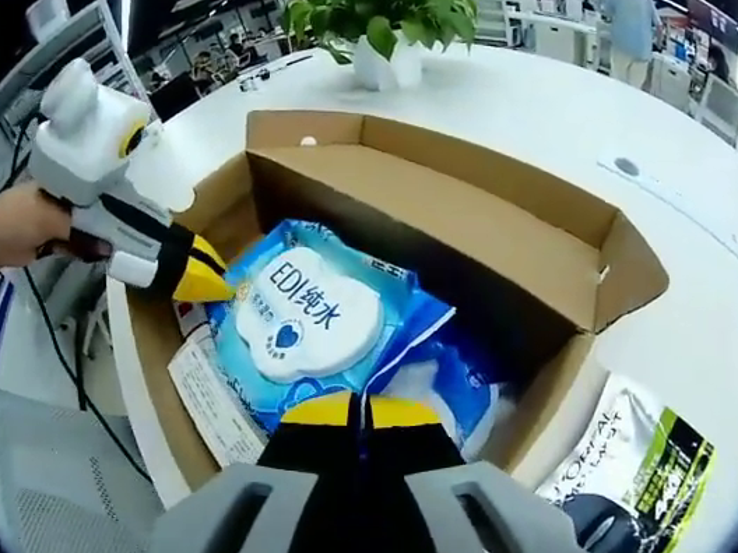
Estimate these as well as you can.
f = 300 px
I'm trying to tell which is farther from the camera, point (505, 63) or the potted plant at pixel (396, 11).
Point (505, 63).
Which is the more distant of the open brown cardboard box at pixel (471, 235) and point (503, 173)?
Point (503, 173).
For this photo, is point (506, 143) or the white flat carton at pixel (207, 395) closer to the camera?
The white flat carton at pixel (207, 395).
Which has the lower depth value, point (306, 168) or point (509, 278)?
Point (509, 278).
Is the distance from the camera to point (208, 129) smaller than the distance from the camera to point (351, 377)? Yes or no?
No.
